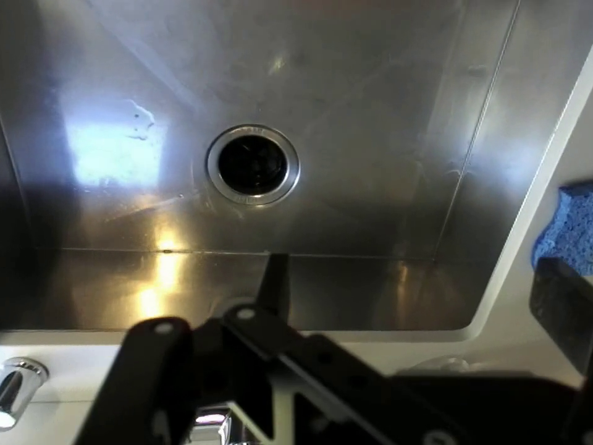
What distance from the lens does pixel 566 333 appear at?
0.434ft

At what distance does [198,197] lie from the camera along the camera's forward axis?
614 mm

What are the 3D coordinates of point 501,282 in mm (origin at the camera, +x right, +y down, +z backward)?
(232, 67, -499)

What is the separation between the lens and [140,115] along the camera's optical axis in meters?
0.542

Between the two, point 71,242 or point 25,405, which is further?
point 71,242

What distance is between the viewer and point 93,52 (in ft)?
1.634

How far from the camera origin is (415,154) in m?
0.591

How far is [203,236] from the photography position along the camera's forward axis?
2.134 feet

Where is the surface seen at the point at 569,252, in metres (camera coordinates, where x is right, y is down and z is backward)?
(0.282, 0.031, -0.453)

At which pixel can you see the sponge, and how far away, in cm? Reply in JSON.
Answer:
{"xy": [583, 225], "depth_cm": 43.7}

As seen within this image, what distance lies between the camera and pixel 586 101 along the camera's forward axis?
376mm

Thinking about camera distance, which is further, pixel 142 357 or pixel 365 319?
pixel 365 319

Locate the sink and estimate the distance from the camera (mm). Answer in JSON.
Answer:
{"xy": [359, 93], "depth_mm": 539}

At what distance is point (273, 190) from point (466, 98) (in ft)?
0.895

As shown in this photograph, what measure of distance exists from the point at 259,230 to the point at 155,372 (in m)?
0.557

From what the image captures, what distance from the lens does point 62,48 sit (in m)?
0.494

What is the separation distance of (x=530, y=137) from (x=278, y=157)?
0.299 meters

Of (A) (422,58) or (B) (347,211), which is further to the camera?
(B) (347,211)

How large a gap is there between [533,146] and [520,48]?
0.128 meters
